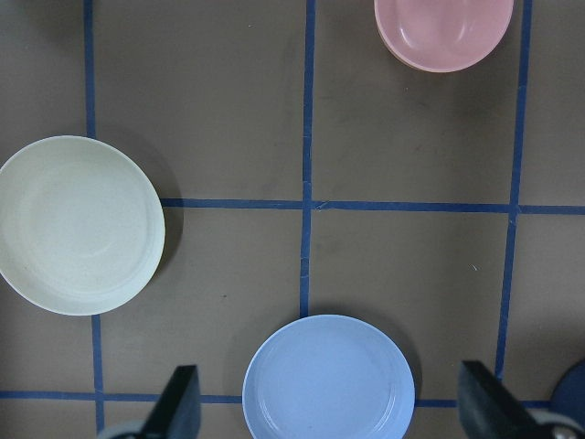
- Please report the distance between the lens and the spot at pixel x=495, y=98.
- About 47.5 centimeters.
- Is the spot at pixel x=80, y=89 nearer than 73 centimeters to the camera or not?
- Yep.
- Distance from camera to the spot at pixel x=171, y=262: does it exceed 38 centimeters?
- Yep.
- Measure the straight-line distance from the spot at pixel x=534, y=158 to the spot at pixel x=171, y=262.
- About 43.4 centimeters.
